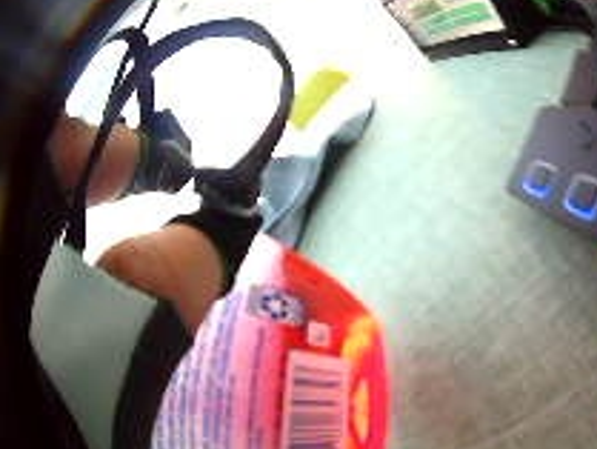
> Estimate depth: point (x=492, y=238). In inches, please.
2.8
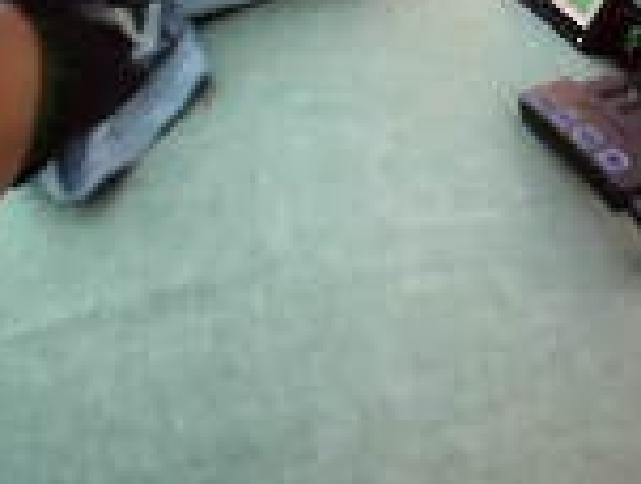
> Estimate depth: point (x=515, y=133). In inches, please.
6.5
